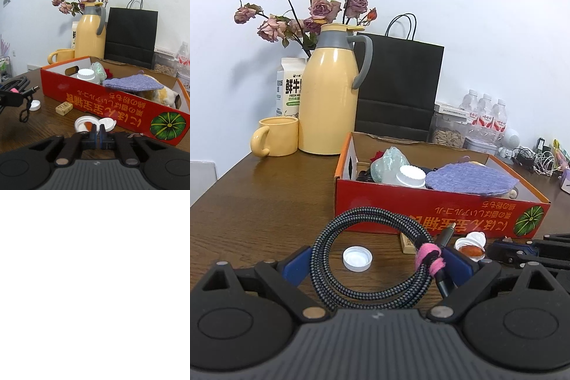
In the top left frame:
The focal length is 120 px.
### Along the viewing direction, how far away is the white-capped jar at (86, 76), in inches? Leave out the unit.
9.9

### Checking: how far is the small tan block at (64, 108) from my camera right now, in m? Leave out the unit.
0.228

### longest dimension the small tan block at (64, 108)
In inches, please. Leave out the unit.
1.4

